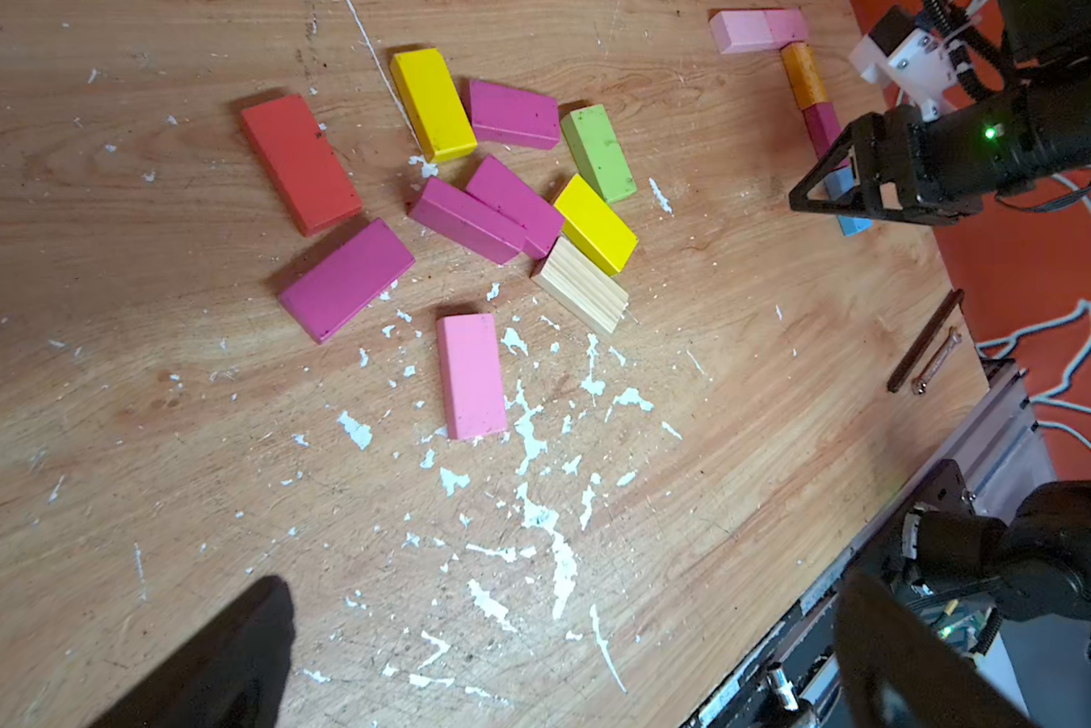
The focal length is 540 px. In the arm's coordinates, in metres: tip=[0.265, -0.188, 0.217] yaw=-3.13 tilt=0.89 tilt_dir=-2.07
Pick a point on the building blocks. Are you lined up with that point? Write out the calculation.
Building blocks: pixel (469, 220)
Going straight down, the gripper lands at: (353, 513)
Gap right in the image ≈ 0.041 m
Gap up in the image ≈ 0.137 m
Image right, in the arm's axes = (cos(yaw), sin(yaw)) = (cos(-3.13), sin(-3.13)) = (-1.000, -0.012)
Image up, in the arm's axes = (-sin(yaw), cos(yaw)) = (0.012, -1.000)
Move = gap right * image right + gap up * image up = 0.041 * (-1.000, -0.012) + 0.137 * (0.012, -1.000) = (-0.039, -0.137) m
Target = tip + move = (0.265, -0.188) + (-0.039, -0.137) = (0.226, -0.325) m
Length of the move = sqrt((-0.039)^2 + (-0.137)^2) = 0.142 m
Lined up (within 0.02 m)? 0.142 >= 0.02, so no
